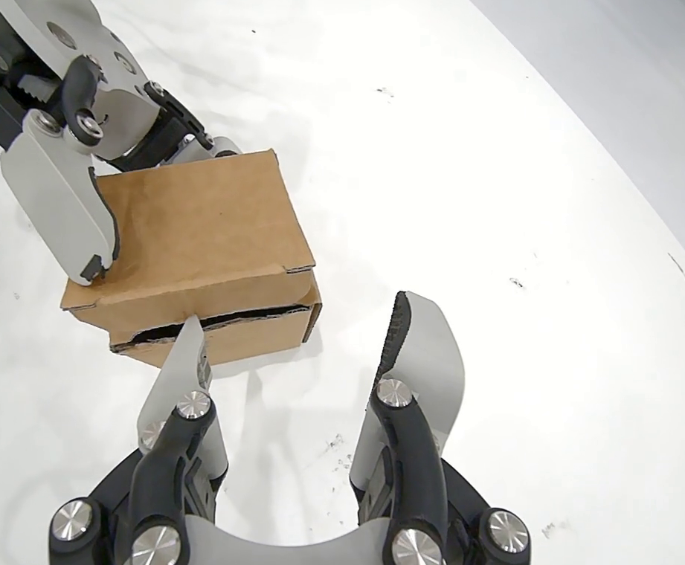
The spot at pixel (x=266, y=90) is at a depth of 272 mm.
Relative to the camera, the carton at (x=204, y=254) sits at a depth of 119 mm.
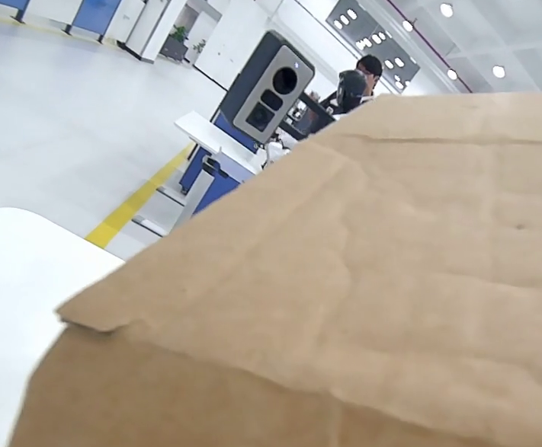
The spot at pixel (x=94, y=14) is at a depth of 6068 mm.
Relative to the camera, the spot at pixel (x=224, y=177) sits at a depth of 1173 mm.
